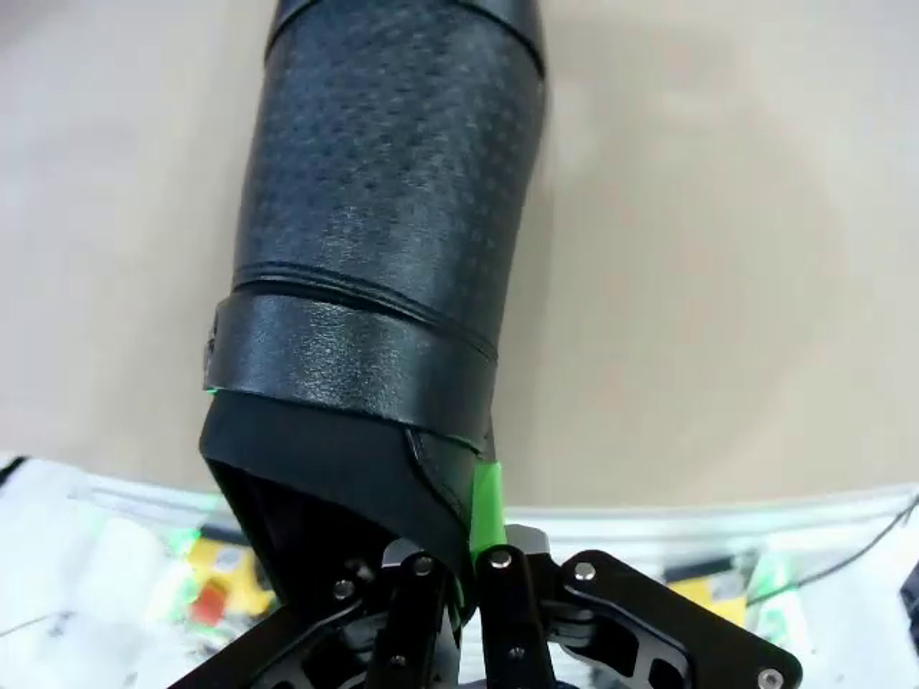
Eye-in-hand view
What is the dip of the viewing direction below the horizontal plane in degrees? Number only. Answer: 61
